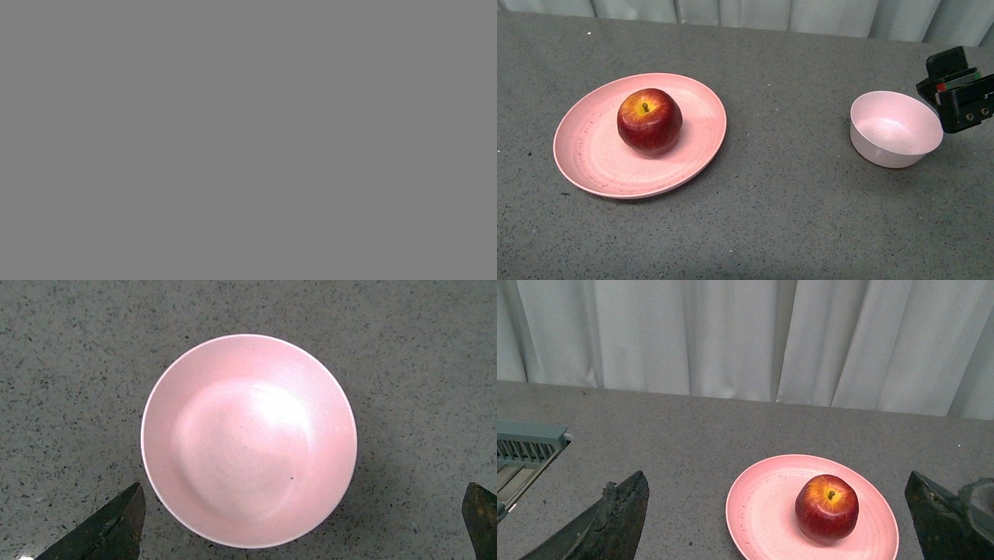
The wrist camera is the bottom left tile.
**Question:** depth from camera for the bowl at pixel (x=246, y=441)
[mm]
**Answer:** It's 257mm away.

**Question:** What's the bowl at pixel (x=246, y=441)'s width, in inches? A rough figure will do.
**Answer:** 5in

